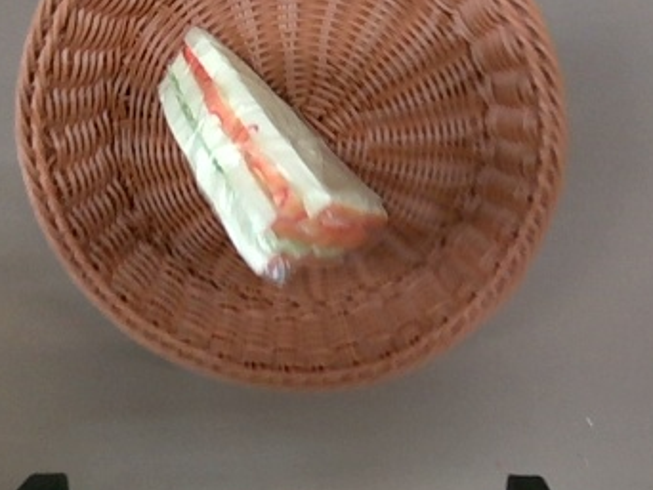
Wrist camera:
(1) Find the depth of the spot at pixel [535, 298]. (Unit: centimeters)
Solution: 48.7 cm
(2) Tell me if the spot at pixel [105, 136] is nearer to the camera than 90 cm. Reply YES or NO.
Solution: YES
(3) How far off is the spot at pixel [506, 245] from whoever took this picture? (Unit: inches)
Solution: 16.4 in
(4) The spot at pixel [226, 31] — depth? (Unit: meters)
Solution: 0.415 m
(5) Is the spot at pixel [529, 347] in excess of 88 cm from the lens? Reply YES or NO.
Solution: NO
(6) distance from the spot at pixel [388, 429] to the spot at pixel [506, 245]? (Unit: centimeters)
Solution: 18.6 cm
